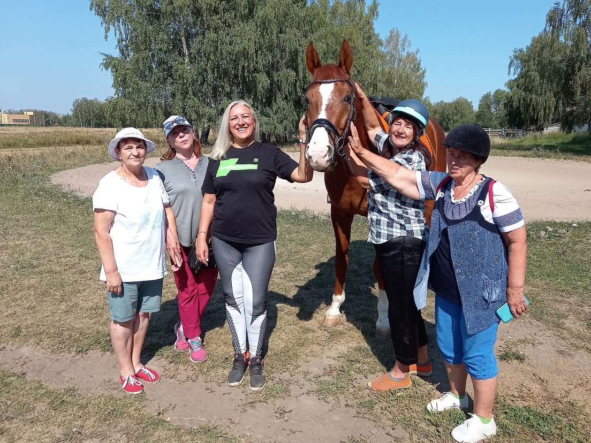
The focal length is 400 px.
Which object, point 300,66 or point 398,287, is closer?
point 398,287

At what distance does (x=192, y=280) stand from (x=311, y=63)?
82.7 inches

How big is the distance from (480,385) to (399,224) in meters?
1.06

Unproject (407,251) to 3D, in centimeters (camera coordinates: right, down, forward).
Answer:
(74, 20, 262)

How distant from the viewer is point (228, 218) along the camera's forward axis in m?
2.87

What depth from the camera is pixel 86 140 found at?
34.0 meters

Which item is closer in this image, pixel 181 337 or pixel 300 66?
pixel 181 337

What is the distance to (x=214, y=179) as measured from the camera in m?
2.91

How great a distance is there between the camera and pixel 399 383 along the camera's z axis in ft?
9.58

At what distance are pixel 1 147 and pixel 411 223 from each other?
35.0m

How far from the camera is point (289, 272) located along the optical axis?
545cm

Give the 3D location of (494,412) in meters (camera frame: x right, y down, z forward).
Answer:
(1.34, 1.28, 2.66)

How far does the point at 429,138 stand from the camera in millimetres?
4777

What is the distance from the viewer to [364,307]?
439 centimetres

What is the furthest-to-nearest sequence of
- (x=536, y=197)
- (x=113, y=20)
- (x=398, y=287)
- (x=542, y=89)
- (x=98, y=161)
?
(x=542, y=89)
(x=113, y=20)
(x=98, y=161)
(x=536, y=197)
(x=398, y=287)

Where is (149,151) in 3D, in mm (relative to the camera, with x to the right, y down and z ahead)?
(-1071, -511, 2928)

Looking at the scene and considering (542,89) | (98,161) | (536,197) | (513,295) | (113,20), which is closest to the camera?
(513,295)

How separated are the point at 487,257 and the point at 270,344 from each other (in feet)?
7.26

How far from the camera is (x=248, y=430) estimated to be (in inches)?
101

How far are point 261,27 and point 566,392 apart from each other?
21975mm

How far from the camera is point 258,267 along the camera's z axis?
2.88 m

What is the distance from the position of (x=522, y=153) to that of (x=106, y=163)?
741 inches

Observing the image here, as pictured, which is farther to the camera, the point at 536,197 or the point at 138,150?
the point at 536,197
